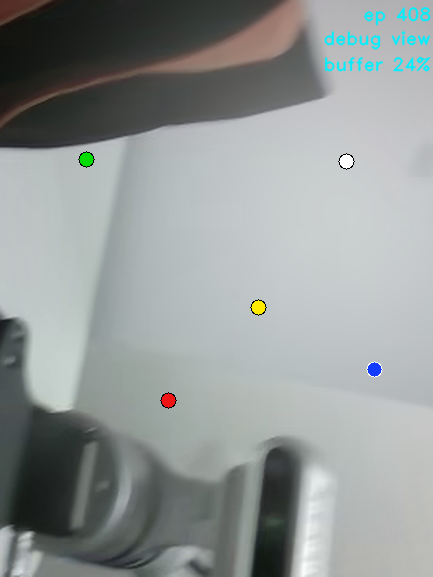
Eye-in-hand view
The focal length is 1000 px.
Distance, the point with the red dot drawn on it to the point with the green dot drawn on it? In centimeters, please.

The distance is about 144.6 centimeters.

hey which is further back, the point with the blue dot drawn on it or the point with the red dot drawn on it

The point with the red dot drawn on it is farther.

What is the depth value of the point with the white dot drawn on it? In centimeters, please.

I'd say 91.9 centimeters.

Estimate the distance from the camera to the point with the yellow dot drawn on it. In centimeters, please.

The depth is 95.9 centimeters.

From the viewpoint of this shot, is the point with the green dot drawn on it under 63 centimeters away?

No

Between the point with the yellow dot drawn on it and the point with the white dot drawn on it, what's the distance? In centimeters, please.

Approximately 16.1 centimeters.

